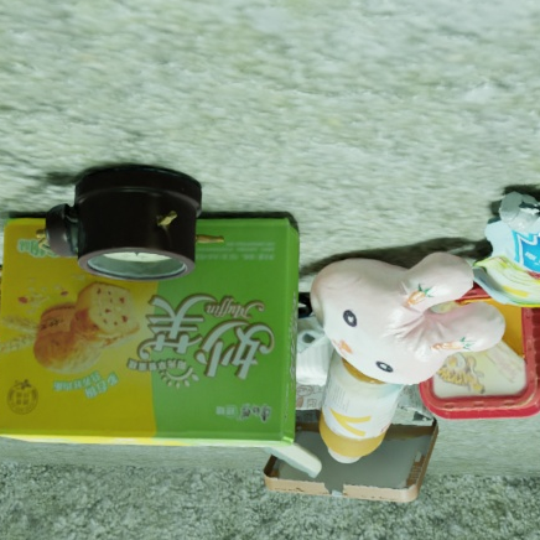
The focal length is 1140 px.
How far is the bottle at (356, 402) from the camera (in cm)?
104.3
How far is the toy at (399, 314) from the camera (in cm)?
88.6
